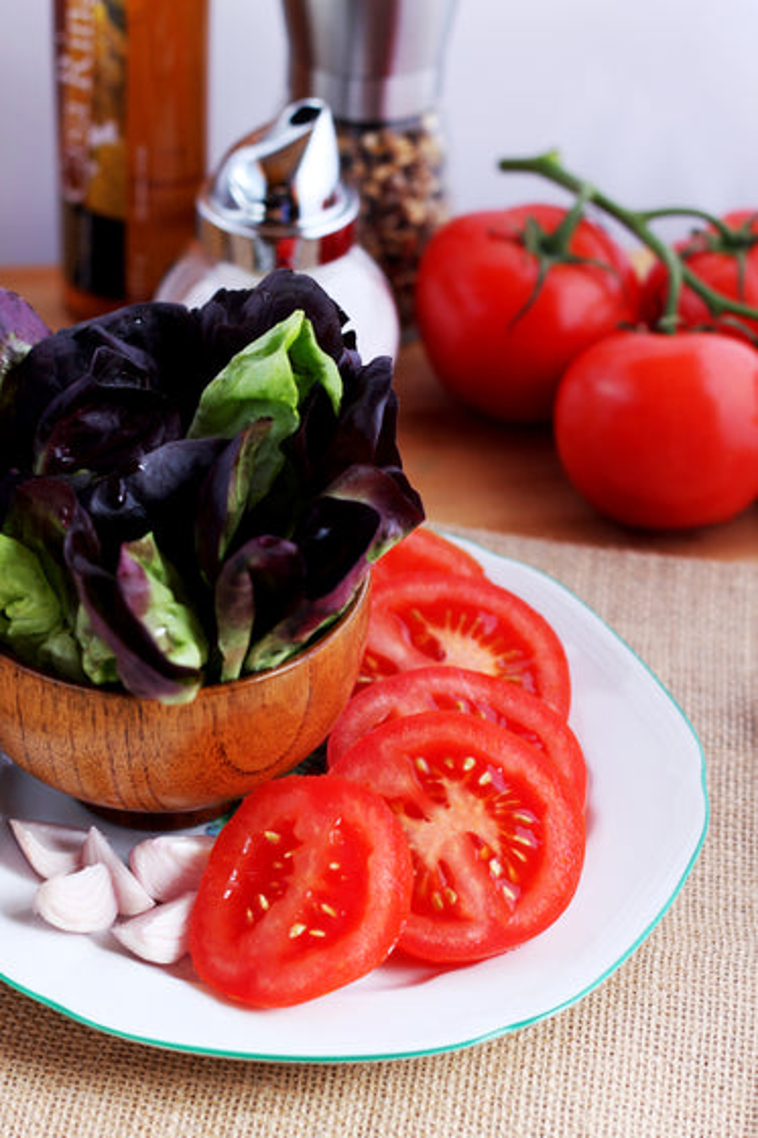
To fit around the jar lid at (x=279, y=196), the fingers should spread 1.9 in.
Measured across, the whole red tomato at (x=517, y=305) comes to 3.1 in.
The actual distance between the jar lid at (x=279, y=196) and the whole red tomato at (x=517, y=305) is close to 4.5 in.
